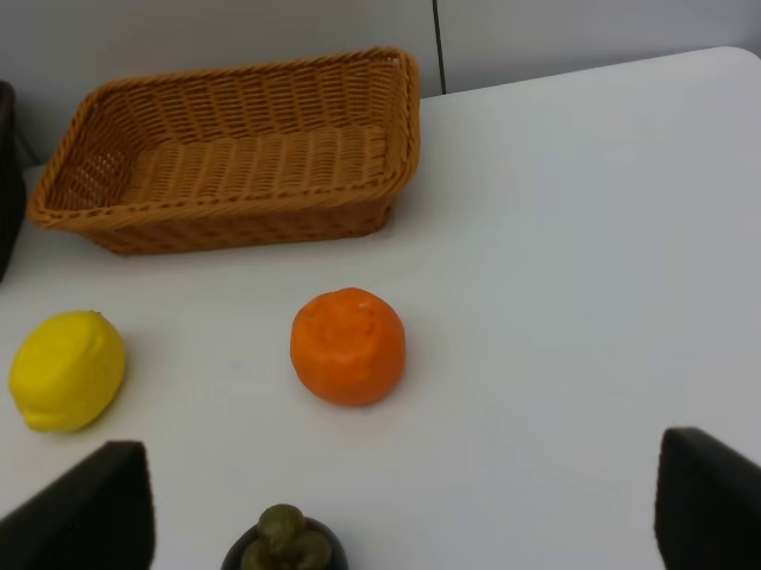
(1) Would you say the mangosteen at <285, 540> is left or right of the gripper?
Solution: Easy: left.
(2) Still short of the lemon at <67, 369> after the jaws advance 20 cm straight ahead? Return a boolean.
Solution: True
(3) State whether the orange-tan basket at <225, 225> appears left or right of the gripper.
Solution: The answer is left.
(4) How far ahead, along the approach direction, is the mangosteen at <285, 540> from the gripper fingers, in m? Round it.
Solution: 0.17 m or so.
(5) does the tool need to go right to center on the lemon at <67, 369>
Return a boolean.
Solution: False
